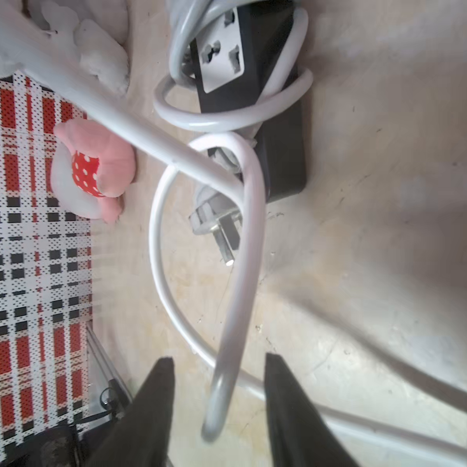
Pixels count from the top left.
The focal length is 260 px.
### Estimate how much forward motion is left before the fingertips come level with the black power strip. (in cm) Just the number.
8.3

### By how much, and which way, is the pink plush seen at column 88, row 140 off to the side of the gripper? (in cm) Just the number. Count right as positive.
-15.5

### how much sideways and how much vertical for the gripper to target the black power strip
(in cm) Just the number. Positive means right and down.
[2.0, -11.5]

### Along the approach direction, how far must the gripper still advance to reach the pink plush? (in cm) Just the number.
25.8

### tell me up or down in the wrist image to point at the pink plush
up

